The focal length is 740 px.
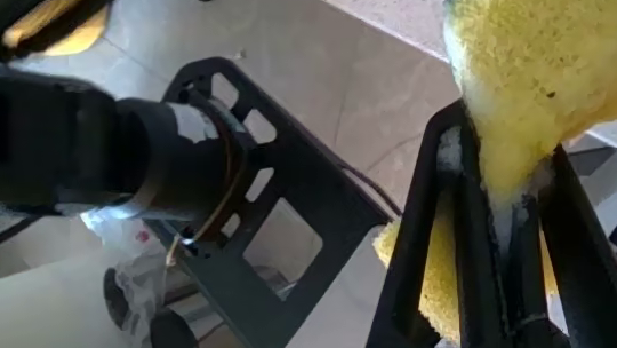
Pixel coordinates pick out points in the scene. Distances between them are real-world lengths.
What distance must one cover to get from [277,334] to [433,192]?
47.0 cm

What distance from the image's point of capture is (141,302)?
6.791ft

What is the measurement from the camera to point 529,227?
0.095 m

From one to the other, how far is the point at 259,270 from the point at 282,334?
0.172 feet

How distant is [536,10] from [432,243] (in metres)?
0.036

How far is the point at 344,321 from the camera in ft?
1.709

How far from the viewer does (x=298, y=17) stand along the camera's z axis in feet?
6.061

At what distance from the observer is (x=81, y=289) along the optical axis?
219.1 centimetres

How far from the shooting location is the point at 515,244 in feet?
0.311

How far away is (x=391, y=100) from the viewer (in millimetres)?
1664

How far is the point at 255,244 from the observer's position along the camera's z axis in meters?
0.582

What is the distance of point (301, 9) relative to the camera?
1.837 meters

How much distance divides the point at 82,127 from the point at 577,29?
0.417 m

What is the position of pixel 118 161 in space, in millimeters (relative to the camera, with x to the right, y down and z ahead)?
(-123, -9, 508)

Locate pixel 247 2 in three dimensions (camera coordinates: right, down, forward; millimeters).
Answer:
(-155, -454, 1976)

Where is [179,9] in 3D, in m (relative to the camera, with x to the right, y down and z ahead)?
(-0.363, -0.477, 2.190)
